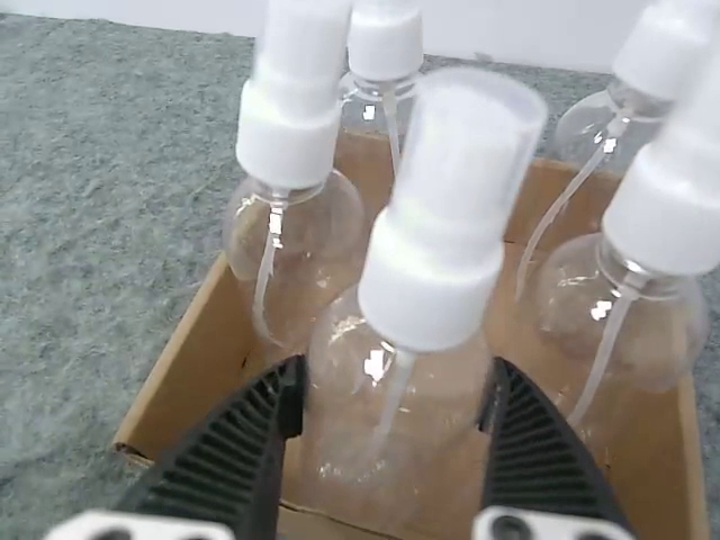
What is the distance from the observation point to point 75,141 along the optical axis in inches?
12.16

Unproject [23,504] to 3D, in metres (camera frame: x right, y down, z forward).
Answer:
(-0.121, 0.081, 0.175)

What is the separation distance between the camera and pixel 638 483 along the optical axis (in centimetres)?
15.4

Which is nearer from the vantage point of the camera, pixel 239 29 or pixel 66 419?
pixel 66 419

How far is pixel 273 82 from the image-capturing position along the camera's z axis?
0.347 ft

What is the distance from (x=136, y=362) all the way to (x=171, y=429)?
0.061 metres

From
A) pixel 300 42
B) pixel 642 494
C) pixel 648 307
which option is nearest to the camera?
pixel 300 42

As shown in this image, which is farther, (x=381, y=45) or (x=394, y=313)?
(x=381, y=45)

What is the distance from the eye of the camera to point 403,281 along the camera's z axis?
0.080 m

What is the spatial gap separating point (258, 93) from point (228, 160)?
0.199 metres

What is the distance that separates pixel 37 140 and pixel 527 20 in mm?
324

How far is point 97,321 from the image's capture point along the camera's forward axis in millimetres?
224

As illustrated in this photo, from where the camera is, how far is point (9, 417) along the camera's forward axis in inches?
7.69

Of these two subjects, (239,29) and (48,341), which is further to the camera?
(239,29)

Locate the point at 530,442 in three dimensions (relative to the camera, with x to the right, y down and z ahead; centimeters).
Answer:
(3.0, 3.3, 9.7)

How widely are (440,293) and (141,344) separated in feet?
0.574

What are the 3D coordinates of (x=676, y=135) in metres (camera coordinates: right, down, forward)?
(0.058, -0.026, 0.097)

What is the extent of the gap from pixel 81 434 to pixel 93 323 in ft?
0.170

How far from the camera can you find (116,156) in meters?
0.299

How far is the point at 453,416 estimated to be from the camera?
4.39 inches

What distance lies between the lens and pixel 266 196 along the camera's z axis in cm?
12.8

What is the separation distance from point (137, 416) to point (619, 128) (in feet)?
0.553

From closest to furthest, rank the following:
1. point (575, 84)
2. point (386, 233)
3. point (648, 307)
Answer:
point (386, 233) → point (648, 307) → point (575, 84)
